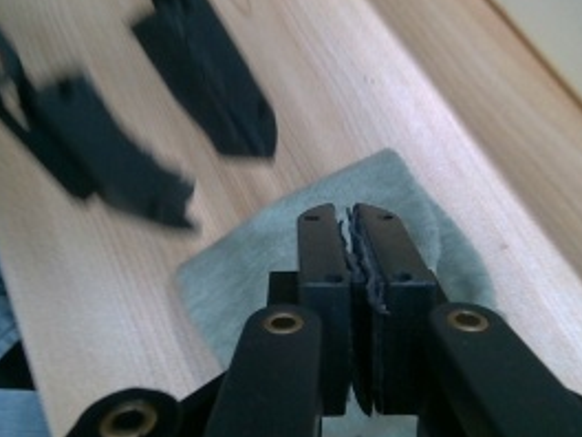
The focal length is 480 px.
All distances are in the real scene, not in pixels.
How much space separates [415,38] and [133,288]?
14.8 centimetres

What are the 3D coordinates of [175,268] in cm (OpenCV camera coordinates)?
(-4.0, 1.7, 16.8)

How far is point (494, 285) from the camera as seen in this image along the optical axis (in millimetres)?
161

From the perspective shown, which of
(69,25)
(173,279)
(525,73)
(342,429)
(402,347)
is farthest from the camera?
(69,25)

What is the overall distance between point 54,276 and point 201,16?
0.373ft

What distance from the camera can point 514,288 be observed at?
16.0 cm

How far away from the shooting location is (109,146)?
90 millimetres

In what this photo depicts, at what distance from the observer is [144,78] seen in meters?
0.197

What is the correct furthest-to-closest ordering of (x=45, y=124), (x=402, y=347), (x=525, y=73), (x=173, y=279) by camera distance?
1. (x=525, y=73)
2. (x=173, y=279)
3. (x=45, y=124)
4. (x=402, y=347)

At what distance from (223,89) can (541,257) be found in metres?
0.123

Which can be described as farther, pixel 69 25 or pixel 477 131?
pixel 69 25

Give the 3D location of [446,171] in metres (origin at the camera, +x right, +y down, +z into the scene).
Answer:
(0.058, -0.018, 0.176)

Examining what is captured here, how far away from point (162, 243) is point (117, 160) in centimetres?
8.4

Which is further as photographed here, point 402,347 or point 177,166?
point 177,166

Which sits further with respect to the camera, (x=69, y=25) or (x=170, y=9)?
(x=69, y=25)

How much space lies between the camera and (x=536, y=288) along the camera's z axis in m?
0.160

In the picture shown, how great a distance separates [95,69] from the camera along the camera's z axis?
20.0 cm

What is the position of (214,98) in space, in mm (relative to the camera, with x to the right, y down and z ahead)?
(-17, -28, 110)

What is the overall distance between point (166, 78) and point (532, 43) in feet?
0.489

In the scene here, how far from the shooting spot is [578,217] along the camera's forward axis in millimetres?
167

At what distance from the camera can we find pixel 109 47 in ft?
0.667

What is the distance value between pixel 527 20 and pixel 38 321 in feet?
0.695

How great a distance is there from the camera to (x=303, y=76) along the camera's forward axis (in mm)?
193
